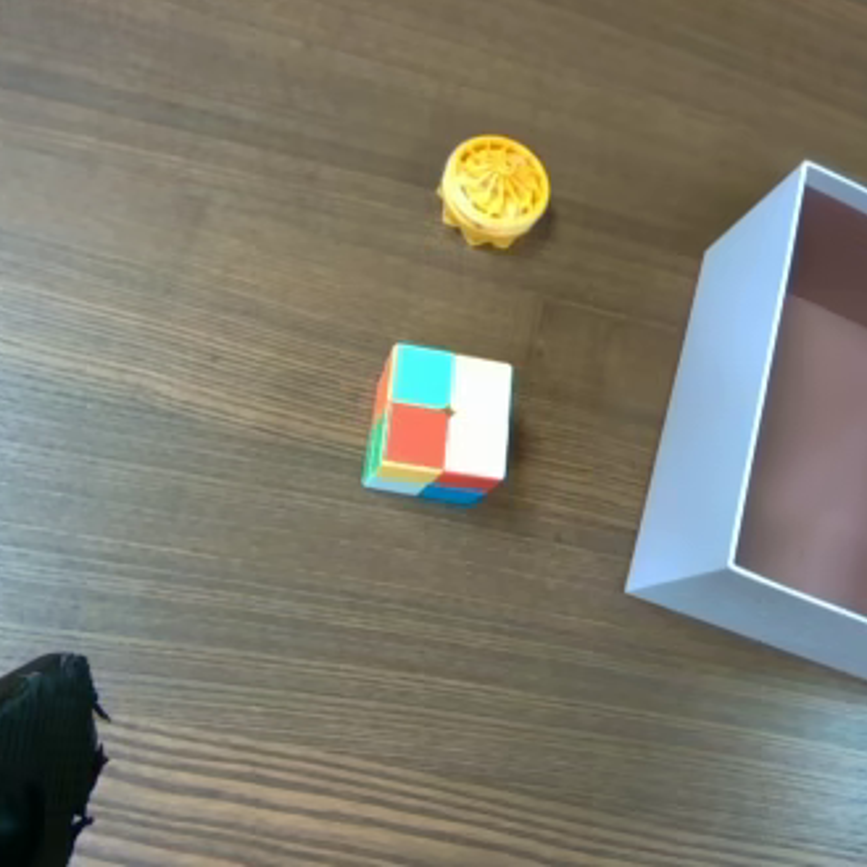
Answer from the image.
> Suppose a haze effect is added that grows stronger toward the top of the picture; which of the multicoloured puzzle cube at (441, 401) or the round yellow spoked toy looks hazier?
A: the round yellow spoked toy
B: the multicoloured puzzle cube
A
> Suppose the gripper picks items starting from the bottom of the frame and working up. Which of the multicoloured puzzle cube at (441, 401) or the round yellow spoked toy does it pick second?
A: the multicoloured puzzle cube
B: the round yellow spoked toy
B
